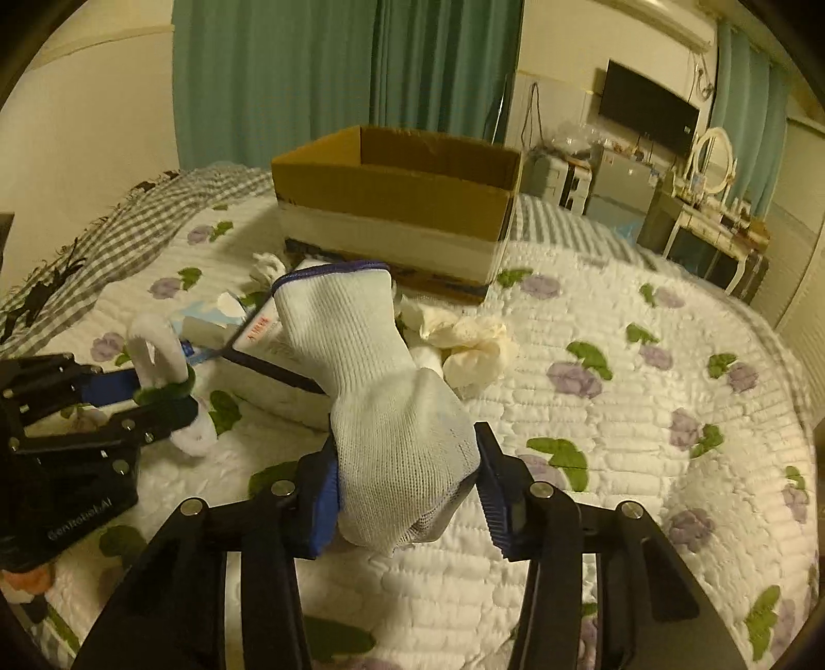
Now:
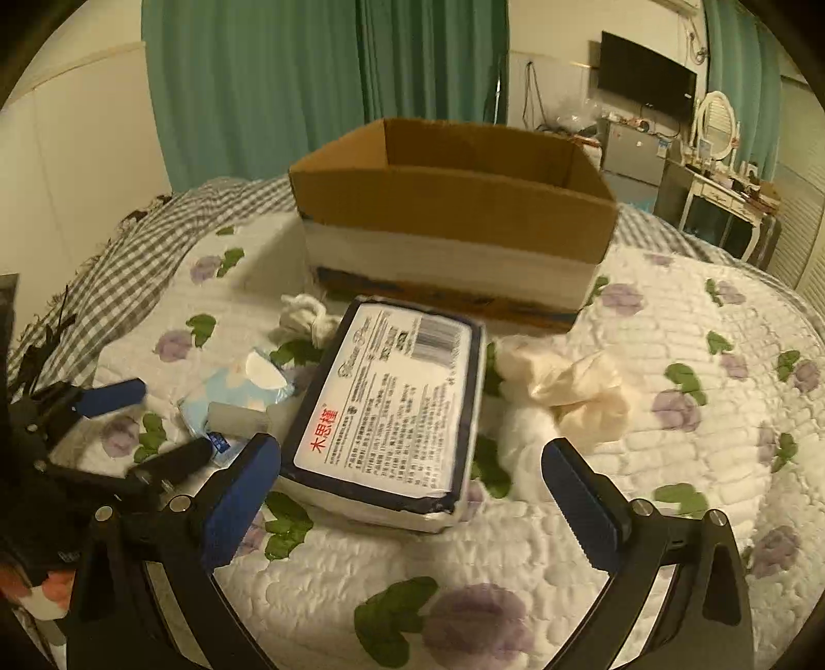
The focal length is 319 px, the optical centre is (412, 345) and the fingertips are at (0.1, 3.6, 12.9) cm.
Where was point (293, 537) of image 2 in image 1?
[223, 424]
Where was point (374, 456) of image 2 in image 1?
[285, 348]
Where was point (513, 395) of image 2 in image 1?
[411, 338]
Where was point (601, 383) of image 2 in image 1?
[480, 332]
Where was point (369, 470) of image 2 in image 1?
[279, 355]
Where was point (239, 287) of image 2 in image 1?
[224, 250]
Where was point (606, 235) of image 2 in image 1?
[502, 219]
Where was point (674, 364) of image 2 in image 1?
[579, 342]
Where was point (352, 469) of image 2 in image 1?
[268, 353]
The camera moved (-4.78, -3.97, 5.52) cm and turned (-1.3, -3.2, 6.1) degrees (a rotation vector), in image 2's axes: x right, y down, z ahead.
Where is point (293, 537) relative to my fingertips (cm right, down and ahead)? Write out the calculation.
In image 1: (223, 424)
Lens distortion: too large to triangulate
Depth by eye ~ 13.6 cm
Right of the camera ~ -6.2 cm
Down from the camera ~ 10.1 cm
Offset = (right, down, depth) - fingertips = (-6.2, 10.1, 13.6) - (0.1, 3.6, 12.9) = (-6.3, 6.5, 0.7) cm
Between the fingers? no
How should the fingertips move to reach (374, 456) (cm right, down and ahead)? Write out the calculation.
In image 1: (285, 348)
Lens distortion: small
Corrected for the turn = (285, 348) rotated by (1.3, 3.2, -6.1) degrees = (306, 353)
Disparity in y = 353 - 456 = -103 px
Pixels from centre = 353 - 345 = 8 px
Depth = (focal length * move down - pixels from centre * move ahead) / disparity = (319 * (-3.97) - 8 * 5.52) / (-103) = (-1266.43 - 44.16) / (-103) = -1310.59 / (-103) = 12.7 cm
Right of the camera ~ -1.6 cm
Down from the camera ~ 4.7 cm
Offset = (right, down, depth) - fingertips = (-1.6, 4.7, 12.7) - (0.1, 3.6, 12.9) = (-1.7, 1.1, -0.2) cm
Between the fingers? yes
